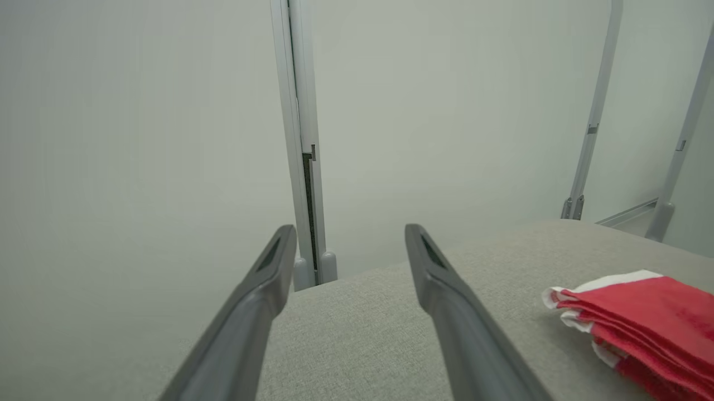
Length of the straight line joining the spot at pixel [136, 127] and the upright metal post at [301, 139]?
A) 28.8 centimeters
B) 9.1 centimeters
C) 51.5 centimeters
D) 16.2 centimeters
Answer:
A
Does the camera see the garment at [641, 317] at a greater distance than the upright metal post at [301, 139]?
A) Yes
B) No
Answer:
B
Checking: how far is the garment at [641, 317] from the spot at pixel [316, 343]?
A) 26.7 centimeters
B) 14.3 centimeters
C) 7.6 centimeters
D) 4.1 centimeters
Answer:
A
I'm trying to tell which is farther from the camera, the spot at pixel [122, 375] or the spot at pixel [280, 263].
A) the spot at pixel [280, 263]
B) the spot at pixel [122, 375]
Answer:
B
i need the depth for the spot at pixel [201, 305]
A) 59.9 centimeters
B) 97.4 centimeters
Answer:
A
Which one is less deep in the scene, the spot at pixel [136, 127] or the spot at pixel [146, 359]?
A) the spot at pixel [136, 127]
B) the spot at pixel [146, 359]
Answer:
B
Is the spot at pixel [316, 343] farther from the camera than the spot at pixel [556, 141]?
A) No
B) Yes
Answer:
A
